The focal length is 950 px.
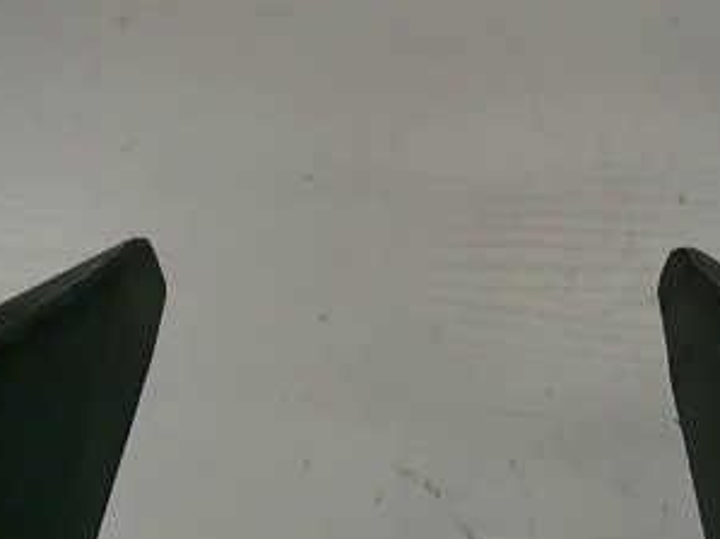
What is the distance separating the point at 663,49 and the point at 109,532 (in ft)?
0.750

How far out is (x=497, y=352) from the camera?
0.929 feet

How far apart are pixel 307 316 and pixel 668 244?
11.3cm

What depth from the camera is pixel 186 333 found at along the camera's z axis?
0.312 metres

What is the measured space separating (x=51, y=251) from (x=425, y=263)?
13.0cm

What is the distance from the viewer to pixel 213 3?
32.9cm

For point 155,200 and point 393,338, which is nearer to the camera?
point 393,338

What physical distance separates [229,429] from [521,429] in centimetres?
9.0

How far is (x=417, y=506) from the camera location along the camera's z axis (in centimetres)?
28.3

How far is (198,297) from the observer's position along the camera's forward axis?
31.3cm

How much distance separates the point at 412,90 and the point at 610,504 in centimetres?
14.0

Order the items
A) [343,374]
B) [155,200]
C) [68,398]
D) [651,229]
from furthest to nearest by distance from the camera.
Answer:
1. [155,200]
2. [343,374]
3. [651,229]
4. [68,398]

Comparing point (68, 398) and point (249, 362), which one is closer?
point (68, 398)

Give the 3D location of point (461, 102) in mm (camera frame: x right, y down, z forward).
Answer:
(33, -54, 298)

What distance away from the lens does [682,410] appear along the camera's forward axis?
0.457ft

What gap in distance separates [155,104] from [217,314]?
0.255 ft

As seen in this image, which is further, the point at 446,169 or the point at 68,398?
the point at 446,169

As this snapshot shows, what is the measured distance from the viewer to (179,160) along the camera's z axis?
0.323 m

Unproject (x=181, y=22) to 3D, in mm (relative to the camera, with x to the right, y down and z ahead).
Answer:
(-63, -87, 331)

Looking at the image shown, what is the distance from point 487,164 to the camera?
293 millimetres

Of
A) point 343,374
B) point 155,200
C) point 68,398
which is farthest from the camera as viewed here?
point 155,200

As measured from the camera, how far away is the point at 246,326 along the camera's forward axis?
0.307 m

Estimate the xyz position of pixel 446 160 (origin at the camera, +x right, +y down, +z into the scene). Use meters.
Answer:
(0.028, -0.035, 0.297)
